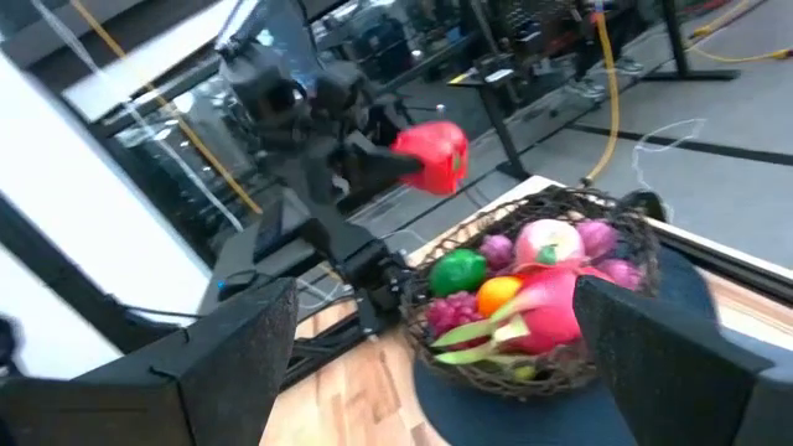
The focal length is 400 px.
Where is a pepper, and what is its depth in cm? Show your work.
Location: (459, 271)
Opposite edges: (428, 276), (486, 266)
Apparent size = √((486 - 428)² + (276 - 266)²) = 59 px
Physical size ≈ 7.9 cm
Depth = focal length × physical size / apparent size = 400 × 7.9 / 59 = 53.6 cm
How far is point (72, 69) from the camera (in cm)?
302.8
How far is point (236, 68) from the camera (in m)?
0.414
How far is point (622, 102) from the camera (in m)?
3.011
